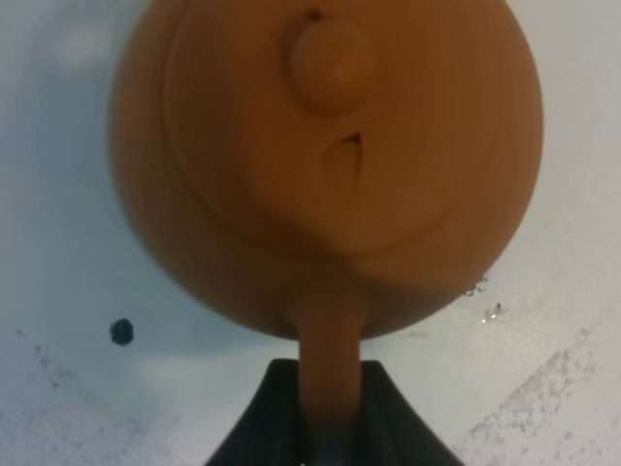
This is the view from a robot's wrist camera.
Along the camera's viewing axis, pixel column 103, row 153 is 17.0cm out.
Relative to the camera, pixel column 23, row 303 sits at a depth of 17.7cm.
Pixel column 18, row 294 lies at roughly 17.7cm from the camera.
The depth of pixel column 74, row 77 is 16.7cm.
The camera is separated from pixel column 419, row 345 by 17.7cm.
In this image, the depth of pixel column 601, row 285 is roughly 17.3cm.
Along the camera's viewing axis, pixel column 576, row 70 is 16.4cm out.
